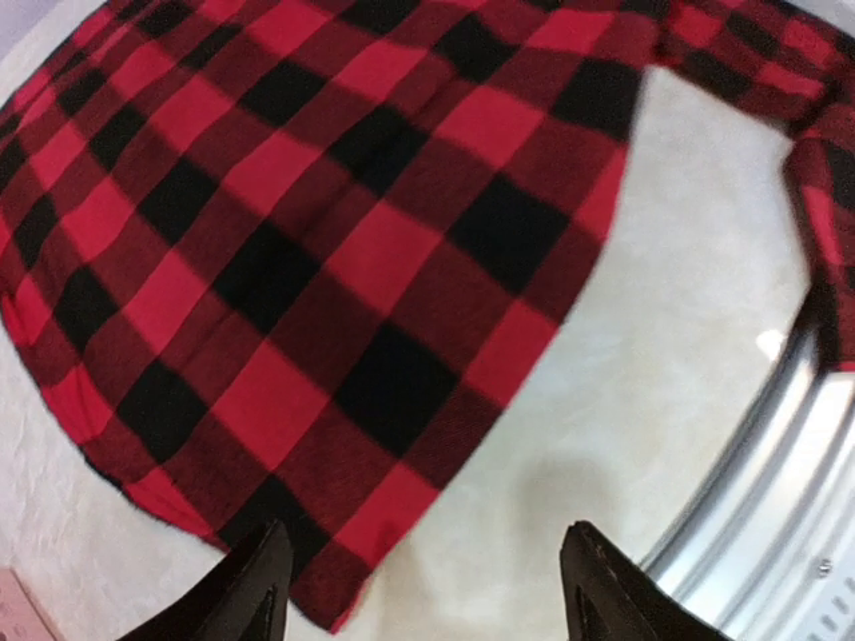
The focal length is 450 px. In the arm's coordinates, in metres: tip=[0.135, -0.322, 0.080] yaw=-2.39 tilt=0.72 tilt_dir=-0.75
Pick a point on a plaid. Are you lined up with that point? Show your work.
Plaid: at (303, 227)
Where the gripper would land if lowered vertically: (438, 506)
Gap right in the picture: about -0.059 m
Gap up in the picture: about 0.115 m
Picture right, in the arm's axes = (cos(yaw), sin(yaw)) = (cos(-2.39), sin(-2.39)) = (-0.731, -0.683)
Picture up, in the arm's axes = (-sin(yaw), cos(yaw)) = (0.683, -0.731)
Move = gap right * picture right + gap up * picture up = -0.059 * (-0.731, -0.683) + 0.115 * (0.683, -0.731) = (0.122, -0.044) m
Goal = tip + move = (0.135, -0.322) + (0.122, -0.044) = (0.257, -0.366) m
Length of the move = sqrt(0.122^2 + (-0.044)^2) = 0.130 m
Lined up (within 0.02 m)? 0.130 >= 0.02, so no
